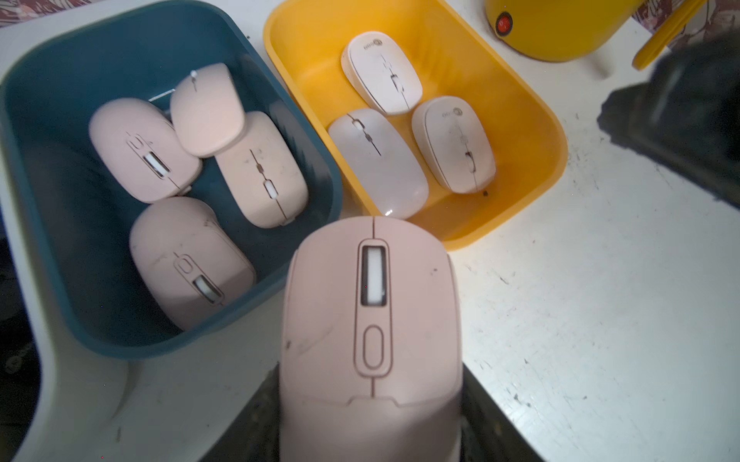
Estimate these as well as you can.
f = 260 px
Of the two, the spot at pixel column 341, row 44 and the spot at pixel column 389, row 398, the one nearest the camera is the spot at pixel column 389, row 398.
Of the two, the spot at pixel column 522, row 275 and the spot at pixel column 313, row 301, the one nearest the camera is the spot at pixel column 313, row 301.
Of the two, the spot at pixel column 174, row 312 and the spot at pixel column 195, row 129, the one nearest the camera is the spot at pixel column 174, row 312.
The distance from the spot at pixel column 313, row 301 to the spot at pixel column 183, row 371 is 0.172 meters.
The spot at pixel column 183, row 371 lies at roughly 0.184 meters from the camera.
